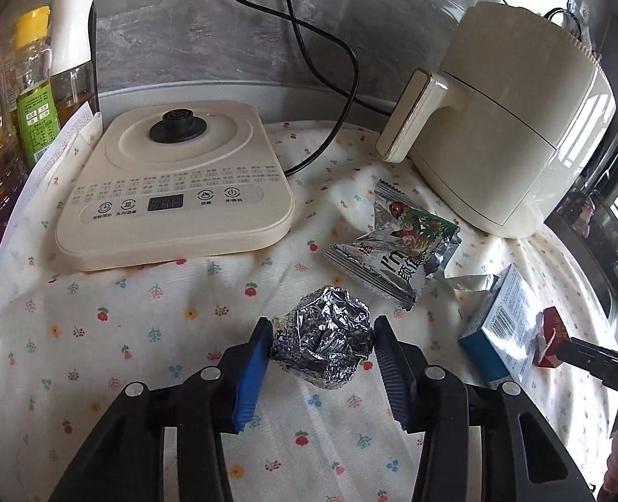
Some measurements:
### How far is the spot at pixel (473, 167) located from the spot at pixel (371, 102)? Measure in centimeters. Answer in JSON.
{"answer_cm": 20.0}

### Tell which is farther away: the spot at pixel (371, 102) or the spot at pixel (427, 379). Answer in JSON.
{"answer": "spot at pixel (371, 102)"}

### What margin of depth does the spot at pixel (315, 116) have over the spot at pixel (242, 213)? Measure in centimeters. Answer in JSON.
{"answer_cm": 17.6}

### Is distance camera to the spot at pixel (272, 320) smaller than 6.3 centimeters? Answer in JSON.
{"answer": false}

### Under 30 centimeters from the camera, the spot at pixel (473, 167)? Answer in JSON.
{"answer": true}

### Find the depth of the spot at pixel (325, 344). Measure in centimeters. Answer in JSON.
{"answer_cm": 9.6}

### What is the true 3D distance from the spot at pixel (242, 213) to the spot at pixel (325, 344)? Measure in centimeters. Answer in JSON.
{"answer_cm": 9.6}

